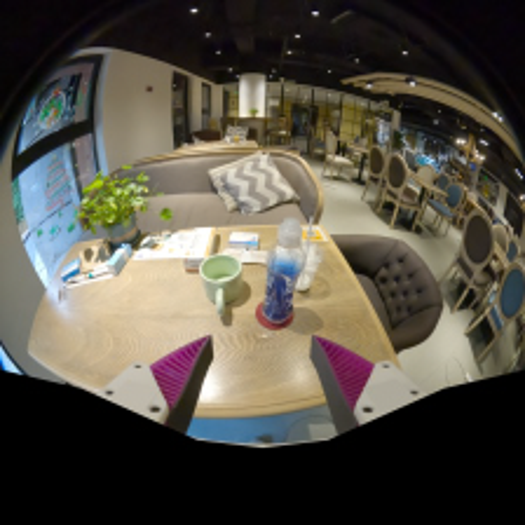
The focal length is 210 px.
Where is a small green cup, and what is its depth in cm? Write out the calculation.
Pixel: (228, 270)
Edges: (205, 289), (241, 278)
Size in the image = sqrt((241 - 205)^2 + (289 - 278)^2) = 38 px
Real size ≈ 8.8 cm
Depth = focal length * real size / size in the image = 210 * 8.8 / 38 = 48.6 cm
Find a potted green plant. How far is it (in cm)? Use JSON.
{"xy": [111, 202], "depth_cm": 50.9}
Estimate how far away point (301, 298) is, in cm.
52.0
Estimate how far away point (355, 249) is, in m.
0.921
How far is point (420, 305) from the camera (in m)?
0.621
